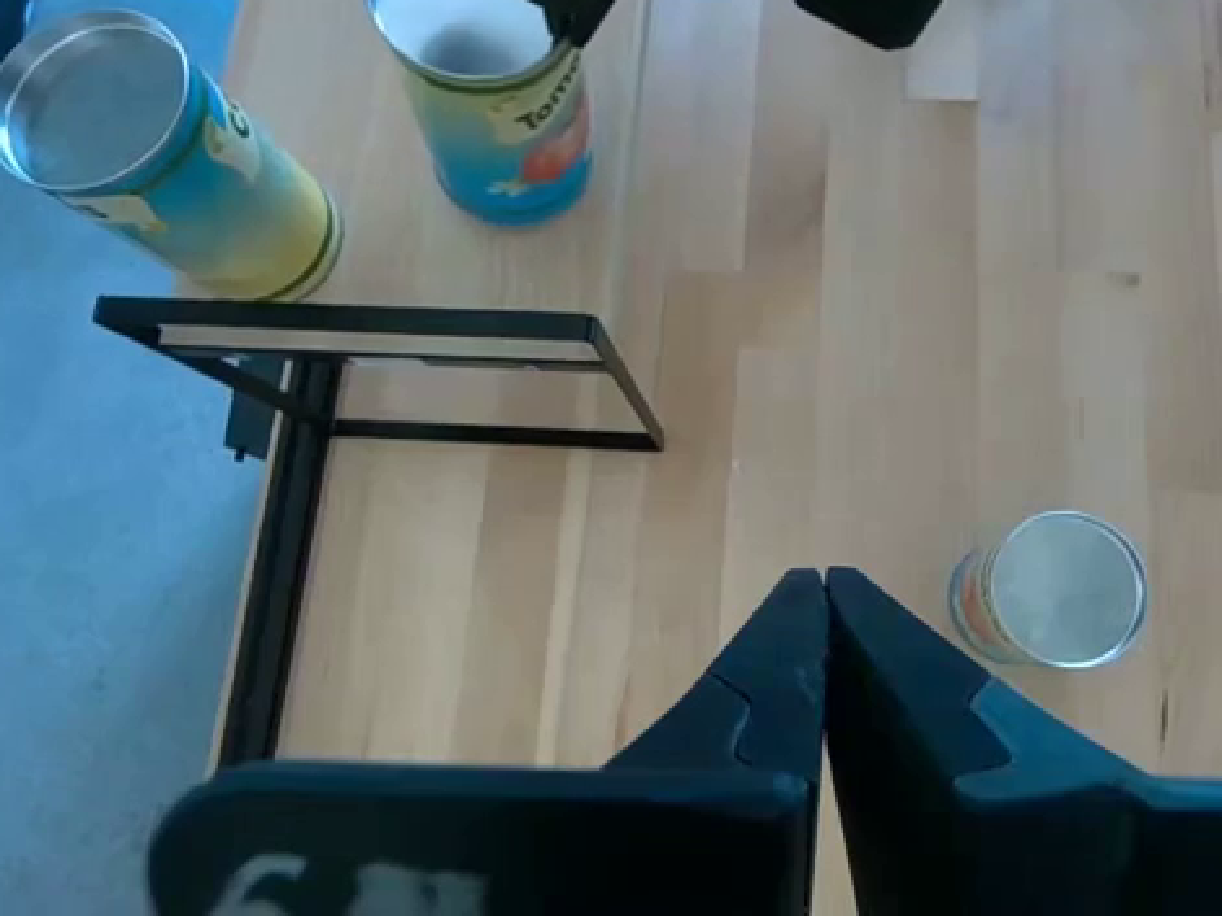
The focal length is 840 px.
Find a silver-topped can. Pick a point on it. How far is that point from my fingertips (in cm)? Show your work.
Where the fingertips would meet: pixel (816, 604), depth ≈ 11.0 cm
Silver-topped can: pixel (112, 123), depth ≈ 27.6 cm
Ahead = object depth − fingertip depth = 27.6 − 11.0 = 16.6 cm
Right of the fingertips ≈ -21.8 cm
Down from the fingertips ≈ -13.0 cm
Distance = √(ahead² + right² + down²) = √(16.6² + (-21.8)² + (-13.0)²) = 30.3 cm
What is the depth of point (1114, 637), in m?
0.360
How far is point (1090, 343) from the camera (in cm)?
48.8
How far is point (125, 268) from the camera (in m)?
1.515
